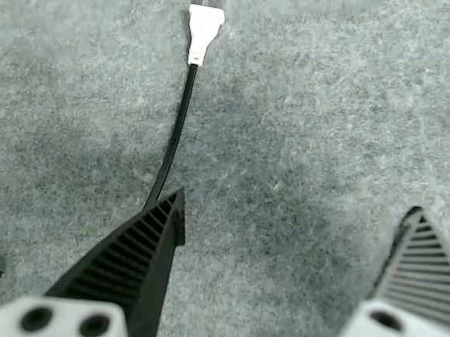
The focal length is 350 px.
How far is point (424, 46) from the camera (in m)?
0.225
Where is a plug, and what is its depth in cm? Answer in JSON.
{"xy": [207, 19], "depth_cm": 23.6}
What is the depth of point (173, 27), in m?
0.247
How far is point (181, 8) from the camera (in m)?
0.250
